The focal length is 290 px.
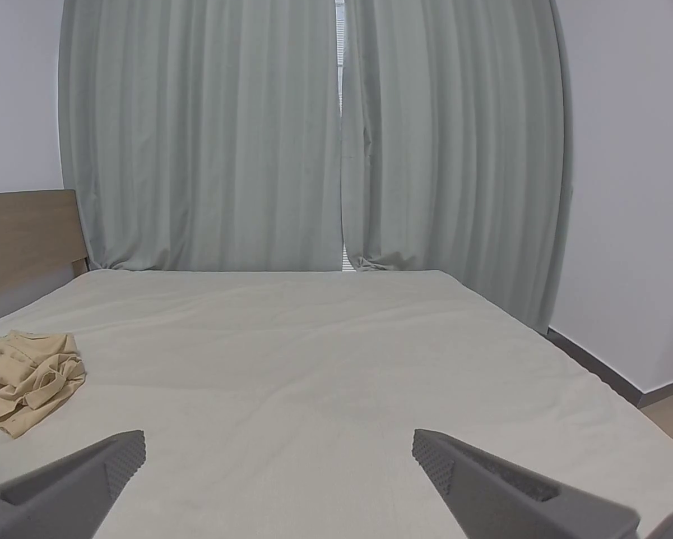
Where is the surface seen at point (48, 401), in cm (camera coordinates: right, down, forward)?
(-54.8, 25.5, 35.3)

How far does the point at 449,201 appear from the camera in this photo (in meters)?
1.486

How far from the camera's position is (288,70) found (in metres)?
1.220

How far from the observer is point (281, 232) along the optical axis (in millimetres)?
1428

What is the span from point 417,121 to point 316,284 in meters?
0.914

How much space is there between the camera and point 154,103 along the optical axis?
3.849ft

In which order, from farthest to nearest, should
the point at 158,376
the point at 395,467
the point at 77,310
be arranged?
the point at 77,310, the point at 158,376, the point at 395,467

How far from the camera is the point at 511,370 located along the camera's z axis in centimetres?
64.1

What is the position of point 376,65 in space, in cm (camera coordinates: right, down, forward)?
(22.4, -95.6, 123.6)

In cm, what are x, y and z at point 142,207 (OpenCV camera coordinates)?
(-99.1, -34.0, 128.2)

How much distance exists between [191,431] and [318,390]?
250 mm

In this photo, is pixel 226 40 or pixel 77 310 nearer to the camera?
pixel 77 310

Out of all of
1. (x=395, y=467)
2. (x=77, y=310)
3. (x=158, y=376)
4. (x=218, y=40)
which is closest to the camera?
(x=395, y=467)

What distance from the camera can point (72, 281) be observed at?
42.18 inches

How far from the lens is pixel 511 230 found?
1.504m

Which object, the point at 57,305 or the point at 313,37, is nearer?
the point at 57,305

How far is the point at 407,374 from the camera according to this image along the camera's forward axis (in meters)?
0.618

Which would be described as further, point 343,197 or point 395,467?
point 343,197

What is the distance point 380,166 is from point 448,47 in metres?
0.736

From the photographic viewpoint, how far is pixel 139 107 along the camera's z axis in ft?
3.748

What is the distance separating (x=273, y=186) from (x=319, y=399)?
1100 mm

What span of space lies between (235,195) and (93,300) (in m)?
0.803

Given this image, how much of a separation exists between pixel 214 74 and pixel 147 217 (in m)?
0.804
